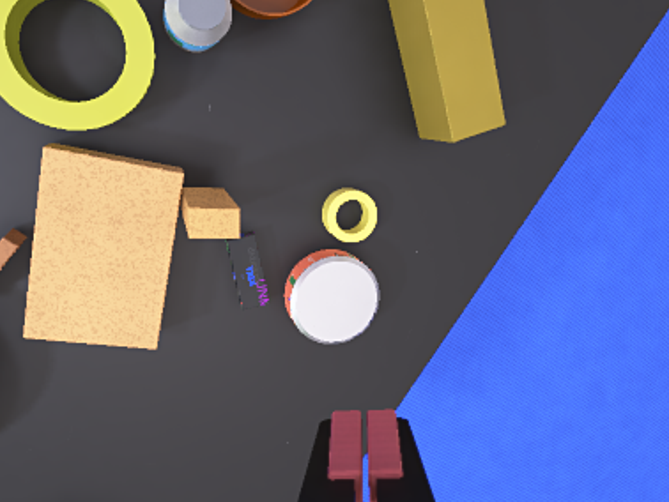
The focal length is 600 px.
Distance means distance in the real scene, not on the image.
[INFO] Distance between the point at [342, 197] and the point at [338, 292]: 8.6cm
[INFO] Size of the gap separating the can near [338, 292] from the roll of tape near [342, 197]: 1.1cm
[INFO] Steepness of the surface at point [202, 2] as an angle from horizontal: 0 degrees
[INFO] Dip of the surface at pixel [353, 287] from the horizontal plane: 0 degrees
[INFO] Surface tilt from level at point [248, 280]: 1 degree
